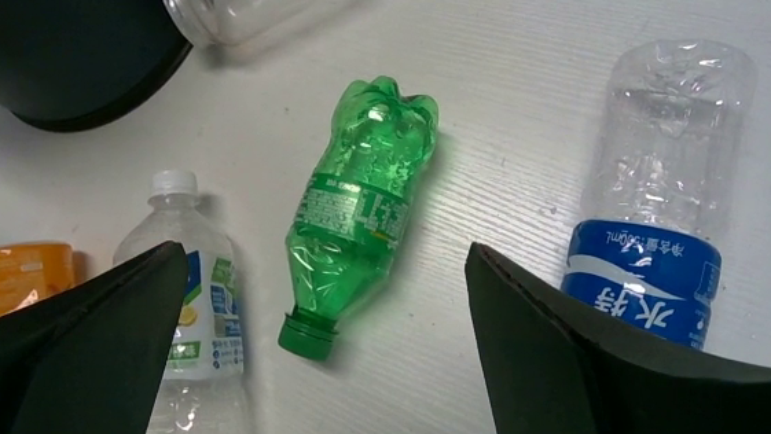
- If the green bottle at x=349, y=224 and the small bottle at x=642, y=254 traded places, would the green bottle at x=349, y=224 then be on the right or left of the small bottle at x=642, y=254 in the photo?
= right
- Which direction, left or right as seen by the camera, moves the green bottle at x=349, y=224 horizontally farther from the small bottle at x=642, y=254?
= left
